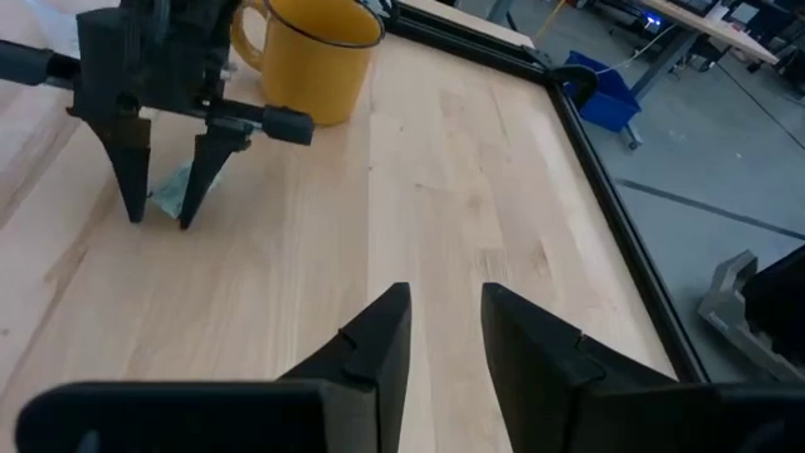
Where is the yellow mug at <322, 87> relative to my fingertips, in my own frame?
Left: 8.6 centimetres / up: 4.6 centimetres / forward: 29.9 centimetres.
